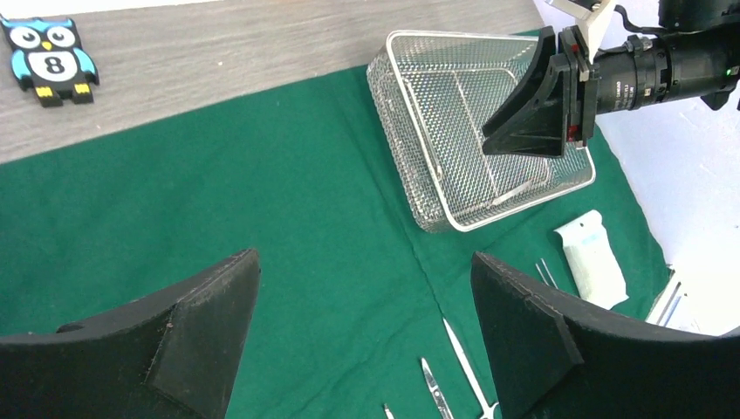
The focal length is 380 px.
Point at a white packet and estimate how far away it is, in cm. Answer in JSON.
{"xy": [592, 261], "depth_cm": 60.8}
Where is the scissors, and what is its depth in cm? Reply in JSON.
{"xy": [463, 361], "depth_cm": 46.8}
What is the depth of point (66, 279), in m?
0.291
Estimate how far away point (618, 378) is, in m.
0.061
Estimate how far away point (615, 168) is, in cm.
78.5
